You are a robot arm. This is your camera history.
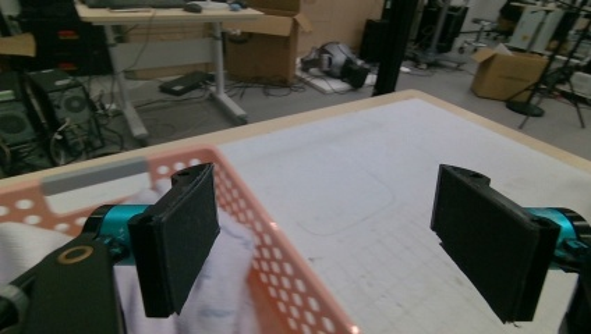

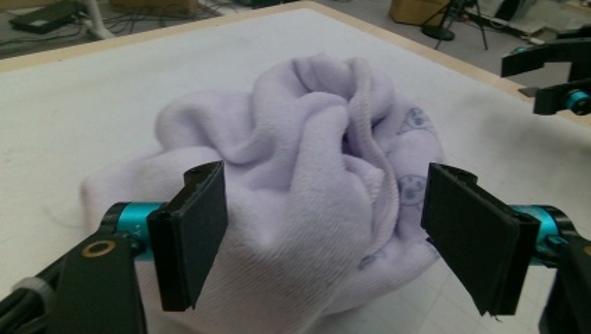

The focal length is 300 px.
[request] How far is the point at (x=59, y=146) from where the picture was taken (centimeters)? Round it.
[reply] approximately 23 cm
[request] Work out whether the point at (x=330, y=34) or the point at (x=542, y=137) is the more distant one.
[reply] the point at (x=330, y=34)
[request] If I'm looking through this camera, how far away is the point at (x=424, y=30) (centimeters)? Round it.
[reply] approximately 242 cm
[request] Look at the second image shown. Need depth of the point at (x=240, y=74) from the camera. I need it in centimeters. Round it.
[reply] approximately 34 cm
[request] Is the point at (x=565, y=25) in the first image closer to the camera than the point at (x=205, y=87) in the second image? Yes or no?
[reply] no
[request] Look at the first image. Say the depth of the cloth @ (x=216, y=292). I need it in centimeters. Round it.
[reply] approximately 25 cm
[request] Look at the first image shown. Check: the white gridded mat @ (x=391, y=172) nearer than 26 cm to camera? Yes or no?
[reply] no
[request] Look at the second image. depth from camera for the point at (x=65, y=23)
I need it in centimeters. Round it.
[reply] approximately 178 cm
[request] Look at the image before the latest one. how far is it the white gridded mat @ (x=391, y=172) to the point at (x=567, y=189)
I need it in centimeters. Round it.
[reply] approximately 26 cm
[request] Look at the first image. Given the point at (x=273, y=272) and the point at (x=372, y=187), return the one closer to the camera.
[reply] the point at (x=273, y=272)
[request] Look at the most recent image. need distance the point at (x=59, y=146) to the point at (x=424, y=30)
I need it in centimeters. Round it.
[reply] approximately 273 cm
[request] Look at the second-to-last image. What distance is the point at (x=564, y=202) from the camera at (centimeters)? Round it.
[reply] approximately 41 cm
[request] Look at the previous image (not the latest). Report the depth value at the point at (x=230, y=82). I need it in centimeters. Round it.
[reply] approximately 242 cm
